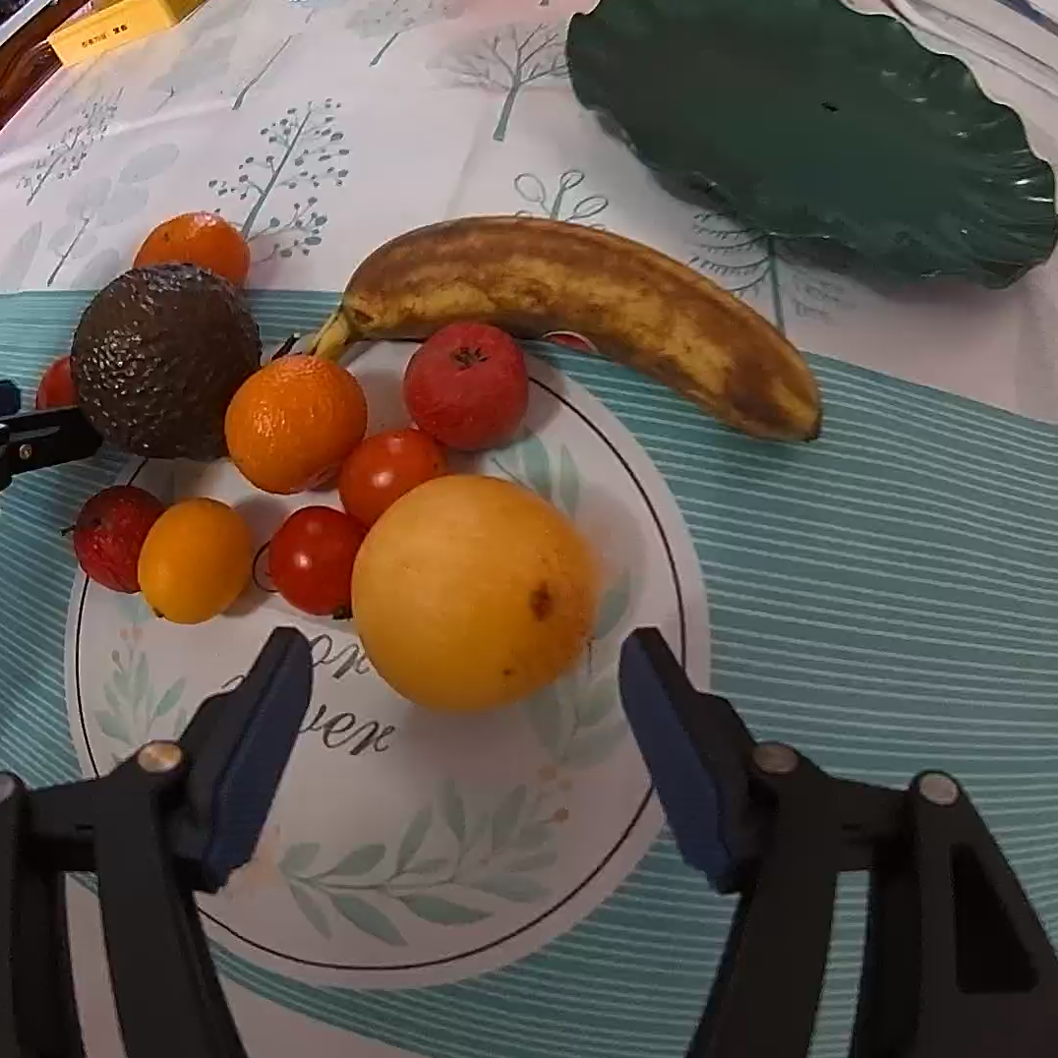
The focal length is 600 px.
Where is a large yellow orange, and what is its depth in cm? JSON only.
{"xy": [476, 586], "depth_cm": 11.2}
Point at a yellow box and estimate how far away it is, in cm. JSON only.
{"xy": [121, 23], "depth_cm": 37.8}
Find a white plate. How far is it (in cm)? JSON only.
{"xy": [427, 849], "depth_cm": 13.5}
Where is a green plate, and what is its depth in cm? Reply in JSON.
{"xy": [788, 111], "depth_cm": 20.1}
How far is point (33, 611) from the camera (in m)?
0.181
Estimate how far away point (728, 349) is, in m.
0.140
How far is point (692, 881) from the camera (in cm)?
12.0
